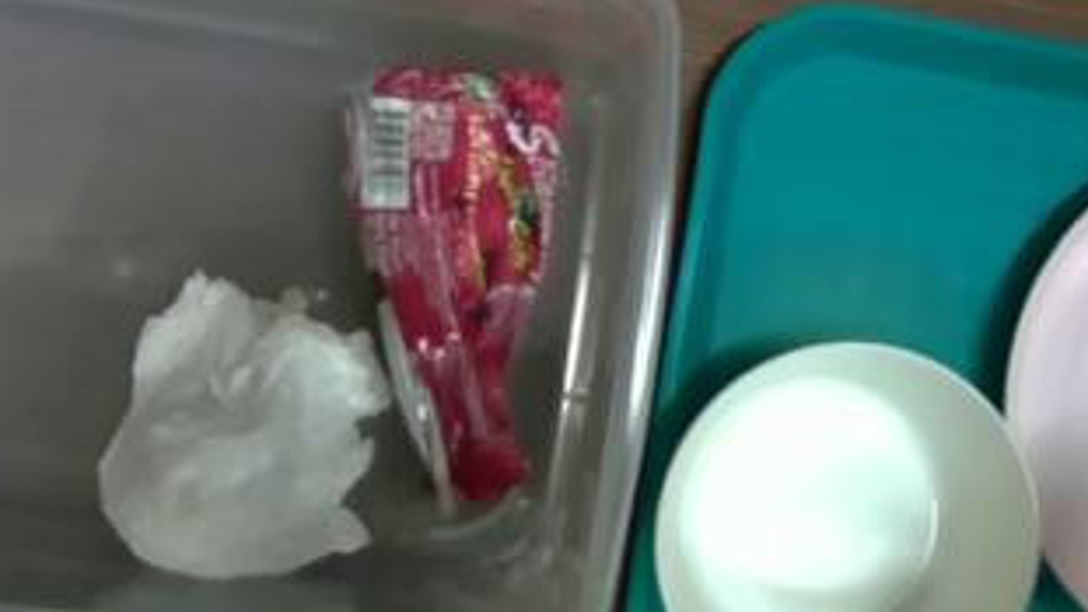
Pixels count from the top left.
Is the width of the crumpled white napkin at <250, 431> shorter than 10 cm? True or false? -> True.
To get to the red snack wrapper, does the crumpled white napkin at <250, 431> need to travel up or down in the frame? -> up
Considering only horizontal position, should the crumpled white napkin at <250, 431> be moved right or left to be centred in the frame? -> right
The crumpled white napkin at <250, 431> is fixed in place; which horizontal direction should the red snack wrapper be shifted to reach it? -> left
